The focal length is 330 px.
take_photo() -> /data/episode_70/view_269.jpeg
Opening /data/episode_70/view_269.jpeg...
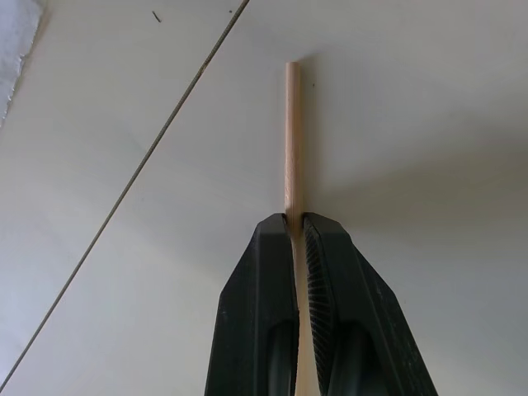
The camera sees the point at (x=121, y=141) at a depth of 122 millimeters.
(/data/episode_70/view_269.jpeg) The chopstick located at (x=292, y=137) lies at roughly 102 millimeters from the camera.
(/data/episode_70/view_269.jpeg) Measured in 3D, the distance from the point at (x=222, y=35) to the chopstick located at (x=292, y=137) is 42 millimeters.
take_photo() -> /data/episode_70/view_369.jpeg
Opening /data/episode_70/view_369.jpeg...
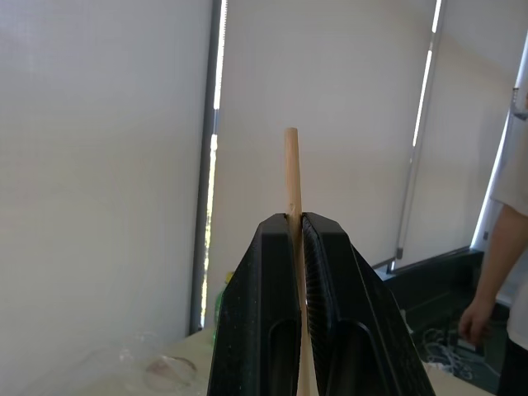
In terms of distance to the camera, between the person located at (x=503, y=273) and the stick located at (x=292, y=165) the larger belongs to the person.
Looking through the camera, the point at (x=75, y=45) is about 600 millimeters away.
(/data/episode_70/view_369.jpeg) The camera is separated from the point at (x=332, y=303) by 62 millimeters.
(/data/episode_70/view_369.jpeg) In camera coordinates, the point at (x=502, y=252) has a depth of 857 millimeters.
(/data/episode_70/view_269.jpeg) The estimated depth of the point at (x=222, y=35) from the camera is 107 millimeters.
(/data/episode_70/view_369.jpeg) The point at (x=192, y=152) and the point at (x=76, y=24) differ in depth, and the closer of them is the point at (x=76, y=24).
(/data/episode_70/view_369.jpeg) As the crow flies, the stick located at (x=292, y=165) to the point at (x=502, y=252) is 992 millimeters.
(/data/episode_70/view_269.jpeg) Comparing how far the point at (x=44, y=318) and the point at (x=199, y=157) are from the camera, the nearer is the point at (x=199, y=157).
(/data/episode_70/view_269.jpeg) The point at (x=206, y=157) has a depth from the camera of 113 millimeters.
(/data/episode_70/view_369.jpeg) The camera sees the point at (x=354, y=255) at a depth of 70 millimeters.
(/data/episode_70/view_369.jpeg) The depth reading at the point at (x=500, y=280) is 865 millimeters.
